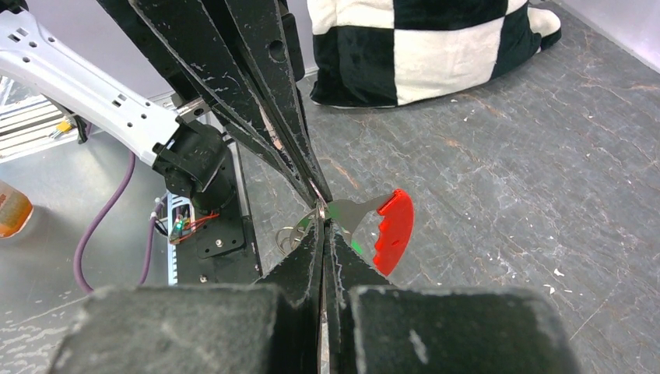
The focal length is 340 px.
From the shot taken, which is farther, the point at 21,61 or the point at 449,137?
the point at 449,137

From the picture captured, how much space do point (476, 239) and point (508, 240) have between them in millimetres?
39

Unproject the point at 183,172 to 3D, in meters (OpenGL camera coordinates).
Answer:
(-0.176, 0.019, -0.408)

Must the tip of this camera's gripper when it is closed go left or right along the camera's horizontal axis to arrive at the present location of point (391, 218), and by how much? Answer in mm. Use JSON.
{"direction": "right", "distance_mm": 41}

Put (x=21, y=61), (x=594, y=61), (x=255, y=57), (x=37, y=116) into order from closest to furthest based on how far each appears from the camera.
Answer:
(x=255, y=57) < (x=21, y=61) < (x=594, y=61) < (x=37, y=116)

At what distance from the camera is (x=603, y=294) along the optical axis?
0.38 meters

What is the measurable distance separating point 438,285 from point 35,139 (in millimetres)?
813

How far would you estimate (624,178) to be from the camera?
1.494 feet

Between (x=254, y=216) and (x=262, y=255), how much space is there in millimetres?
65

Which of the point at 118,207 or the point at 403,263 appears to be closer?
the point at 403,263

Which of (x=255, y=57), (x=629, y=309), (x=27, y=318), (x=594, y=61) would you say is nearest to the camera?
(x=255, y=57)

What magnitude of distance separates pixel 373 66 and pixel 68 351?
55.5 cm

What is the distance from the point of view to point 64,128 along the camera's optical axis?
68.0cm

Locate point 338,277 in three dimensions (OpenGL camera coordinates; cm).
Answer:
(0.2, -2.2, -8.3)

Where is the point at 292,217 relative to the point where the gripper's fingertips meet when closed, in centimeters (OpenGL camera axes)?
(-5.2, -2.7, -34.9)

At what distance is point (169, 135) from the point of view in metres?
0.40

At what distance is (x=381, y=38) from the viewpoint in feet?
1.65

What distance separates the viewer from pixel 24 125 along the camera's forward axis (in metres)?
0.71

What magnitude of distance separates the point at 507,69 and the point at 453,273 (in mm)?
366

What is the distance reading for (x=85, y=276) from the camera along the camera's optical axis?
1.602 ft

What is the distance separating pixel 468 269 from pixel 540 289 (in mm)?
81

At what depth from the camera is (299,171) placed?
16.6 cm

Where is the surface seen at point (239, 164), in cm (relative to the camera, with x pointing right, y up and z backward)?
(-15.0, 3.9, -56.8)

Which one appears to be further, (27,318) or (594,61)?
(594,61)

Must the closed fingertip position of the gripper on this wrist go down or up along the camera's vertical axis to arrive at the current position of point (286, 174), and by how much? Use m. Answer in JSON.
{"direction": "up", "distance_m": 0.024}

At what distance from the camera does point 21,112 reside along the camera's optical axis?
0.74m

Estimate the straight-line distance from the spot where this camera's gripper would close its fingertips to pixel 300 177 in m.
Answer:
0.03
